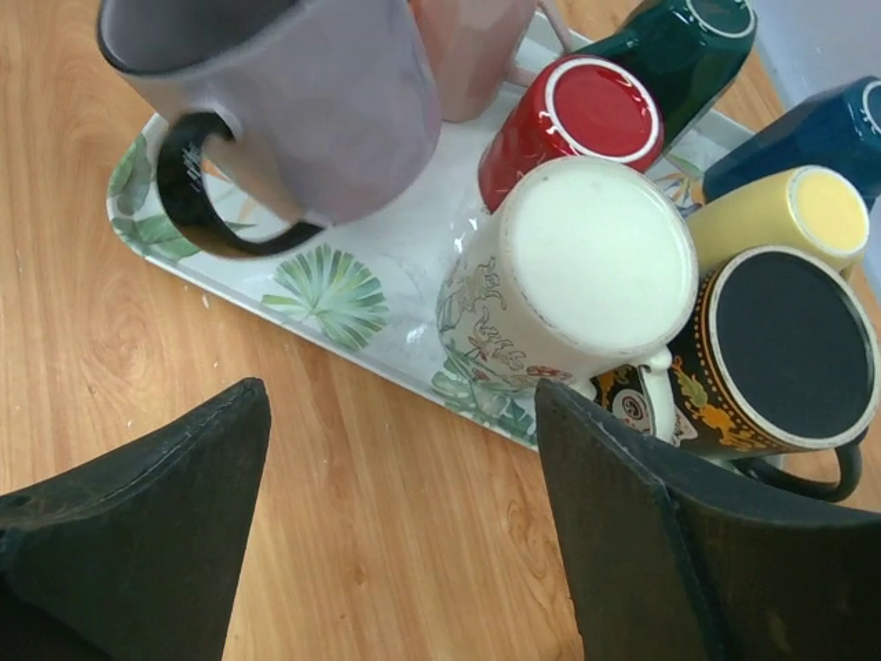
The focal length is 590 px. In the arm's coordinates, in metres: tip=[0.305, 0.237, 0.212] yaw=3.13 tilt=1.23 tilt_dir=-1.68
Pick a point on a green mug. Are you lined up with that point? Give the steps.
Green mug: pixel (682, 42)
Where the gripper would land if lowered straight down: (301, 471)
Gap right in the image: about 0.189 m
Gap up in the image: about 0.234 m
Image right, in the arm's axes = (cos(yaw), sin(yaw)) = (cos(3.13), sin(3.13)) = (-1.000, 0.012)
Image up, in the arm's axes = (-sin(yaw), cos(yaw)) = (-0.012, -1.000)
Move = gap right * image right + gap up * image up = 0.189 * (-1.000, 0.012) + 0.234 * (-0.012, -1.000) = (-0.192, -0.232) m
Goal = tip + move = (0.305, 0.237) + (-0.192, -0.232) = (0.113, 0.005) m
Distance to move = sqrt((-0.192)^2 + (-0.232)^2) = 0.301 m
Lined up (within 0.02 m)? 0.301 >= 0.02, so no
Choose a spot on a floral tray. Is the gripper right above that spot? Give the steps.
Floral tray: pixel (346, 289)
Where the gripper would land if lowered straight down: (301, 471)
Gap right in the image: about 0.020 m
Gap up in the image: about 0.107 m
Image right, in the arm's axes = (cos(yaw), sin(yaw)) = (cos(3.13), sin(3.13)) = (-1.000, 0.012)
Image up, in the arm's axes = (-sin(yaw), cos(yaw)) = (-0.012, -1.000)
Move = gap right * image right + gap up * image up = 0.020 * (-1.000, 0.012) + 0.107 * (-0.012, -1.000) = (-0.021, -0.107) m
Goal = tip + move = (0.305, 0.237) + (-0.021, -0.107) = (0.284, 0.130) m
Distance to move = sqrt((-0.021)^2 + (-0.107)^2) = 0.109 m
Lined up (within 0.02 m)? 0.109 >= 0.02, so no
